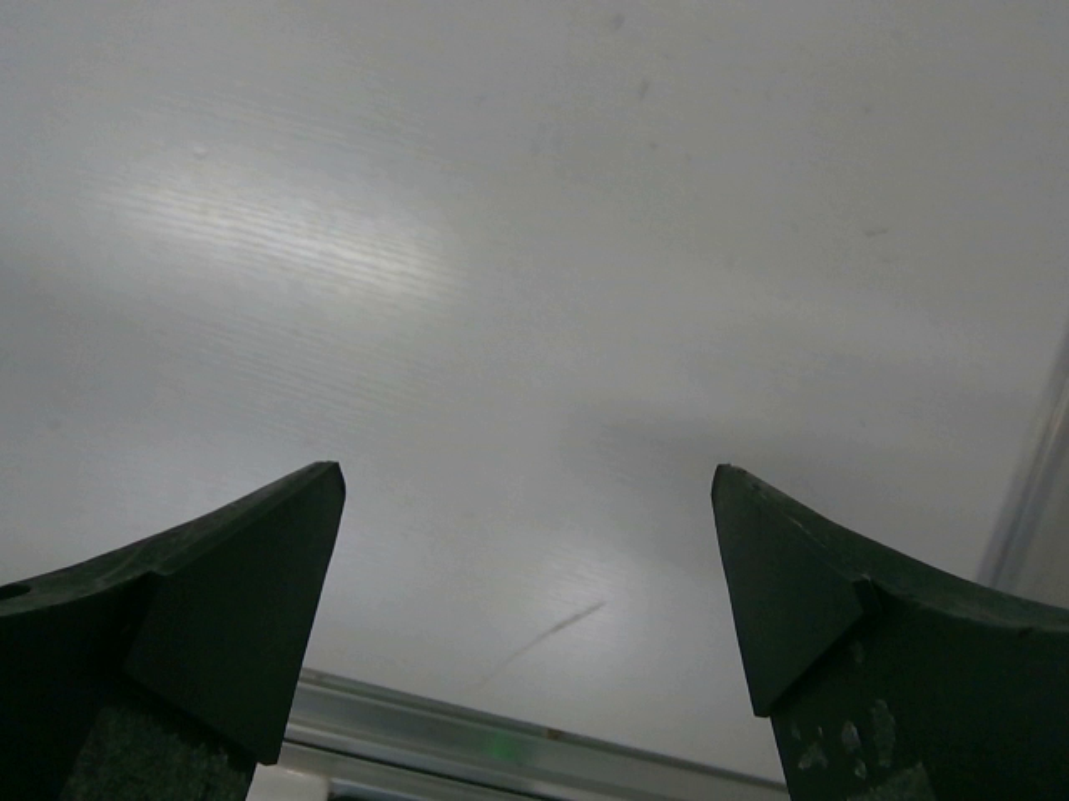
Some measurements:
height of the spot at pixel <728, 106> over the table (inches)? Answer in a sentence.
Its height is 0.0 in.
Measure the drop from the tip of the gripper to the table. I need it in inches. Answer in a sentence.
The drop is 8.7 in.
